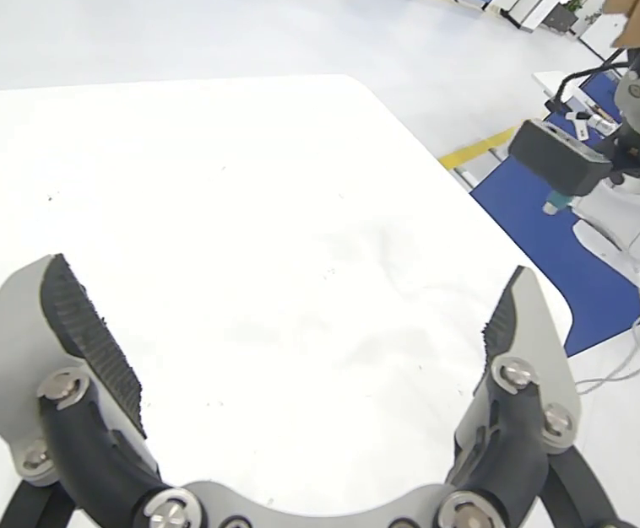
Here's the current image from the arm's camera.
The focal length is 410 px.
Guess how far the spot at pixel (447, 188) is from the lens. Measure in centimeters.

The range from the camera to the spot at pixel (447, 188) is 70.5 cm.

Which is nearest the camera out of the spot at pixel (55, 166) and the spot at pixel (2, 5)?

Between the spot at pixel (55, 166) and the spot at pixel (2, 5), the one closer to the camera is the spot at pixel (55, 166).

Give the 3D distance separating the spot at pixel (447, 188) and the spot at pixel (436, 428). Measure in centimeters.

The vector from the spot at pixel (447, 188) to the spot at pixel (436, 428) has a length of 43.9 cm.

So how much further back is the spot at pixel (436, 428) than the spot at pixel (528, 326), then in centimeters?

The camera's distance to the spot at pixel (436, 428) is greater than its distance to the spot at pixel (528, 326) by 29.7 cm.

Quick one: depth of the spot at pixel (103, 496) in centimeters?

Measured from the camera, the spot at pixel (103, 496) is 6.7 cm away.

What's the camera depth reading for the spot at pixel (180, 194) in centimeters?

The spot at pixel (180, 194) has a depth from the camera of 40.4 cm.

